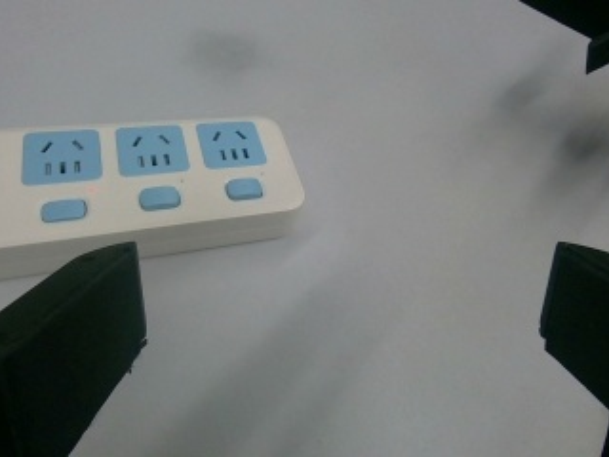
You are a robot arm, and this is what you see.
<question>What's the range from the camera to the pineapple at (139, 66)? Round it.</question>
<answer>I don't see a pineapple.</answer>
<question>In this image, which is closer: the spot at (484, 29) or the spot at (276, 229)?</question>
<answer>The spot at (276, 229)</answer>
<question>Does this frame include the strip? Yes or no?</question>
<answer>Yes</answer>
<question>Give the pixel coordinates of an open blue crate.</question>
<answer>I can't tell, because I don't see any open blue crate.</answer>
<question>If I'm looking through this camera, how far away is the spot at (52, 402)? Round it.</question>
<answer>About 0.06 meters</answer>
